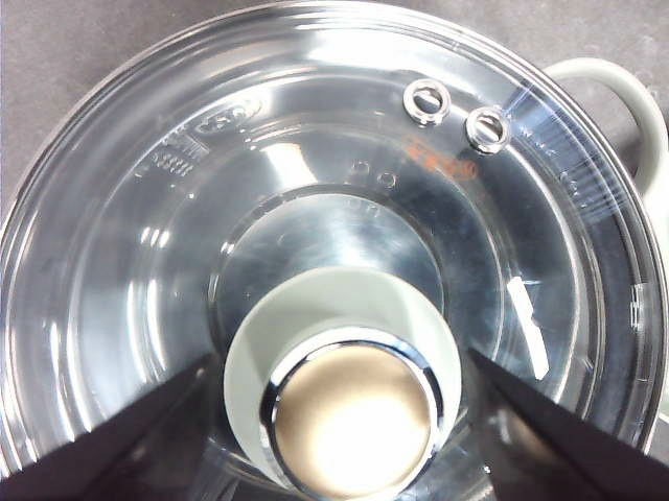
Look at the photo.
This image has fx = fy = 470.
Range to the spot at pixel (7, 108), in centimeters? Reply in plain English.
In this image, the depth of the spot at pixel (7, 108) is roughly 29.2 centimeters.
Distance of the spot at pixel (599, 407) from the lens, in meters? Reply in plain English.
Relative to the camera, the spot at pixel (599, 407) sits at a depth of 0.191 meters.
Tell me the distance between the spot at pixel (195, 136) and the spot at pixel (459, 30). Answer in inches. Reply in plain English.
The estimated distance from the spot at pixel (459, 30) to the spot at pixel (195, 136) is 4.3 inches.
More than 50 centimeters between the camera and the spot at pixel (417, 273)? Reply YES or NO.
NO
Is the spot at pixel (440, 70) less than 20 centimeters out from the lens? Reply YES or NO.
YES
